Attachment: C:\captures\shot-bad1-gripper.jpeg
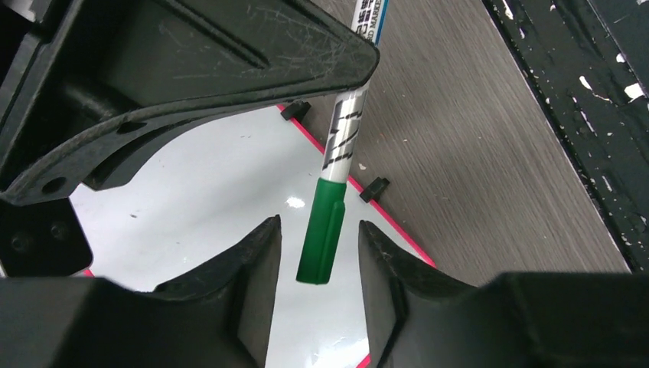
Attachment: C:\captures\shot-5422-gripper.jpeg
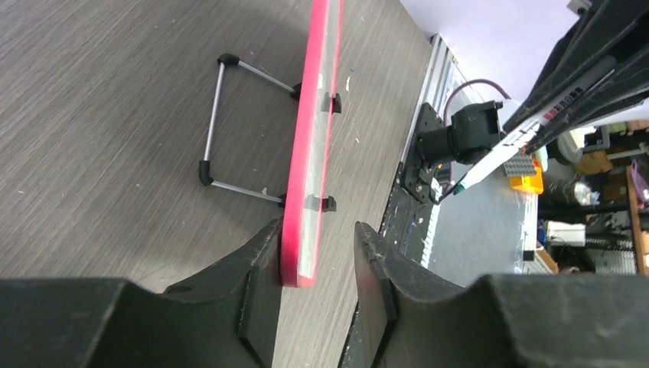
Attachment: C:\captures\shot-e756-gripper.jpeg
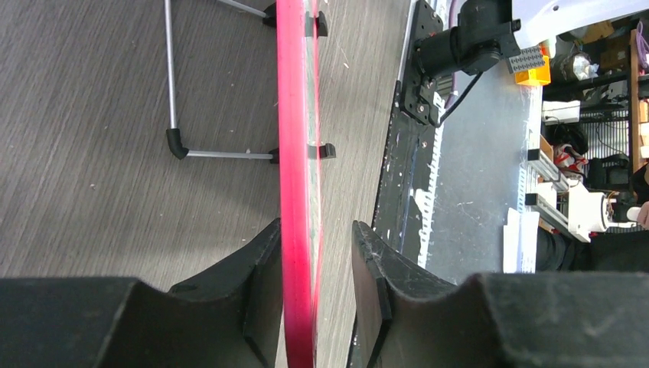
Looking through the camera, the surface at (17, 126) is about 8.5 inches away.
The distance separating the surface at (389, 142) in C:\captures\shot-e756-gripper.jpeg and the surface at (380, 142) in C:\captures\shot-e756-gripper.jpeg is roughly 0.9 inches.
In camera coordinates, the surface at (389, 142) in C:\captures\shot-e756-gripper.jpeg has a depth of 18.5 inches.
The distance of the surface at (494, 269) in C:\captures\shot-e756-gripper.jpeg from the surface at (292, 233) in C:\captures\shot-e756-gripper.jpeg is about 27.3 inches.
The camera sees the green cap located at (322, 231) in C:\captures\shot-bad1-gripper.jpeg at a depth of 4.6 inches.
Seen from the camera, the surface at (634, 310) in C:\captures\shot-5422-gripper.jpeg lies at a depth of 1.3 inches.
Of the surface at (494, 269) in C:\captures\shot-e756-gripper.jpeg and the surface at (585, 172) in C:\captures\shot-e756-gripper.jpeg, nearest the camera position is the surface at (494, 269) in C:\captures\shot-e756-gripper.jpeg.
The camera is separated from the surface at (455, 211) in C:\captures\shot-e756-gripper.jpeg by 22.5 inches.
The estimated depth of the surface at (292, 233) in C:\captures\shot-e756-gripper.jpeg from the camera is 3.1 inches.
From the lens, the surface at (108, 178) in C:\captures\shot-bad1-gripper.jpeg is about 5.1 inches away.
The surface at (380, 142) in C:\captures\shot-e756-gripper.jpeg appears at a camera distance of 17.9 inches.
